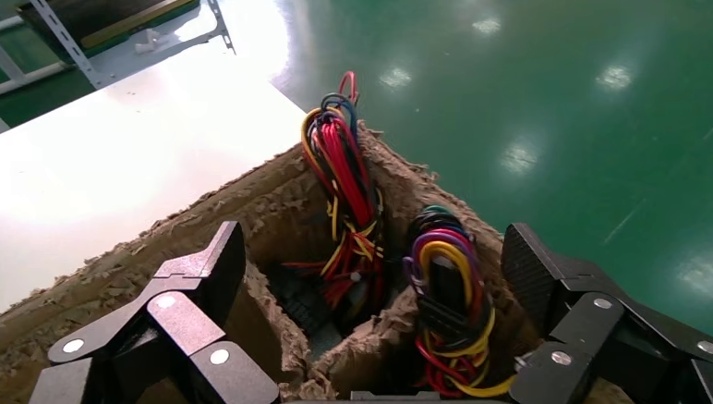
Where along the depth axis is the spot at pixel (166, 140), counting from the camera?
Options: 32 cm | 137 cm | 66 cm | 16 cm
66 cm
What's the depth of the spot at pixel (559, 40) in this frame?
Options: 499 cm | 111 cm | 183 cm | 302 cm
183 cm
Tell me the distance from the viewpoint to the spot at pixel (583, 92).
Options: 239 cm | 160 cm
160 cm
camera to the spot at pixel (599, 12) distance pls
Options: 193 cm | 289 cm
193 cm
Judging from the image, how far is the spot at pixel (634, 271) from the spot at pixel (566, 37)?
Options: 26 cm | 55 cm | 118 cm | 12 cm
118 cm
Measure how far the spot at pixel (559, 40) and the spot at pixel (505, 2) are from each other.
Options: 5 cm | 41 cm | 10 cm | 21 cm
41 cm
